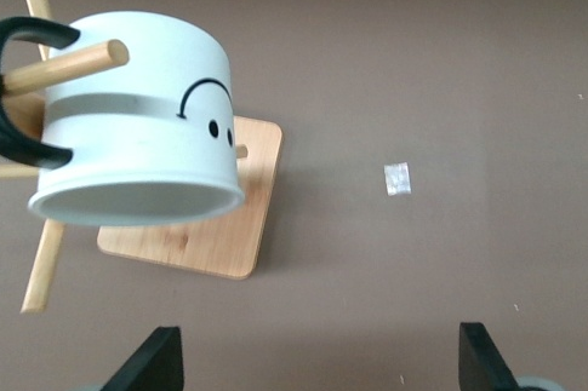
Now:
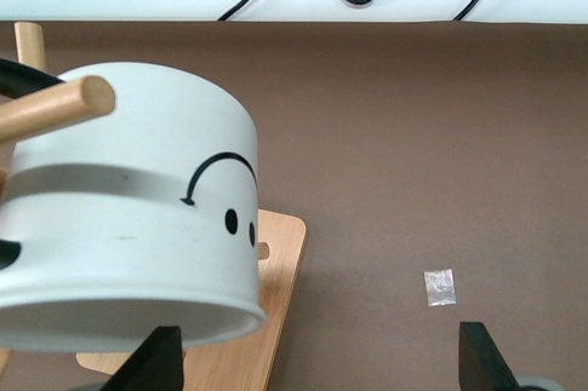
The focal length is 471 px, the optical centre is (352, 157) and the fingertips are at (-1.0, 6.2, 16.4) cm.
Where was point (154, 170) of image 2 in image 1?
[155, 95]
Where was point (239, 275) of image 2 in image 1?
[222, 165]
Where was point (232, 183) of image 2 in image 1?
[212, 101]
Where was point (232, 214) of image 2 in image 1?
[213, 124]
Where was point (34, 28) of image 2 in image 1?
out of view
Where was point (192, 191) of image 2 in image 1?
[183, 109]
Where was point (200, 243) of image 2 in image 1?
[193, 145]
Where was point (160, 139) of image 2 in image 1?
[156, 72]
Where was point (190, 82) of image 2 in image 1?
[173, 25]
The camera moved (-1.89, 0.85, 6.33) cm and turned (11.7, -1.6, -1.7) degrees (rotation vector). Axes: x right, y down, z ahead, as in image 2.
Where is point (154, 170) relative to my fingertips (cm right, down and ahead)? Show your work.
Match in image 1: (155, 95)
Lens distortion: small
With the camera's turn undone = (155, 95) rotated by (-11.7, 1.6, 1.7) degrees = (172, 186)
Disparity in x = 172 - 154 = 18 px
Pixels from centre = 172 - 352 = -180 px
Depth = (focal length * move right - pixels from centre * move ahead) / disparity = (471 * (-1.89) - (-180) * 6.33) / 18 = (-890.19 - (-1139.4)) / 18 = 249.21 / 18 = 13.8 cm
Right of the camera = (x - centre x) * depth / focal length = (154 - 352) * 13.8 / 471 = -5.8 cm
Down from the camera = (y - centre y) * depth / focal length = (170 - 157) * 13.8 / 471 = 0.4 cm
Offset = (right, down, depth) - fingertips = (-5.8, 0.4, 13.8) - (-1.0, 6.2, 16.4) = (-4.8, -5.8, -2.6) cm
Is that point where the fingertips would close? no
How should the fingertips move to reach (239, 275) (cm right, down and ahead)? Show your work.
Match in image 1: (222, 165)
Lens distortion: small
With the camera's turn undone = (222, 165) rotated by (-11.7, 1.6, 1.7) degrees = (232, 259)
Disparity in y = 259 - 275 = -16 px
Pixels from centre = 259 - 157 = 102 px
Depth = (focal length * move down - pixels from centre * move ahead) / disparity = (471 * 0.85 - 102 * 6.33) / (-16) = (400.35 - 645.66) / (-16) = -245.31 / (-16) = 15.3 cm
Right of the camera = (x - centre x) * depth / focal length = (239 - 352) * 15.3 / 471 = -3.7 cm
Down from the camera = (y - centre y) * depth / focal length = (275 - 157) * 15.3 / 471 = 3.8 cm
Offset = (right, down, depth) - fingertips = (-3.7, 3.8, 15.3) - (-1.0, 6.2, 16.4) = (-2.7, -2.4, -1.1) cm
Is that point where the fingertips would close? no
